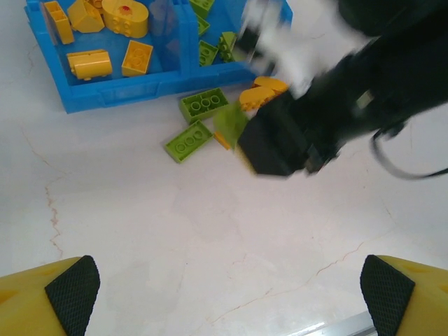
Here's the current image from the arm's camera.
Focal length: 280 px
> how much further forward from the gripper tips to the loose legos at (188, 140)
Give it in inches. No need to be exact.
11 in
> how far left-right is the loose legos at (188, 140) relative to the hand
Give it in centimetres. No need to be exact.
left 5 cm
